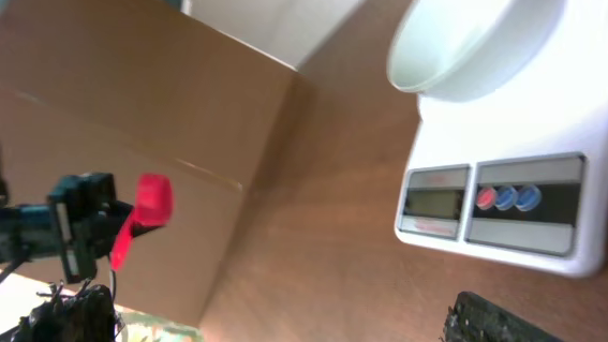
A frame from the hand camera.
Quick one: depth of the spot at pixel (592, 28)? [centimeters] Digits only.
20.1
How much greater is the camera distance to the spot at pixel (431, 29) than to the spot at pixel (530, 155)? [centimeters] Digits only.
8.0
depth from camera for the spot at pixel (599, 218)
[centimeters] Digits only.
17.8
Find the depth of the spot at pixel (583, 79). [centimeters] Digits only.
20.4
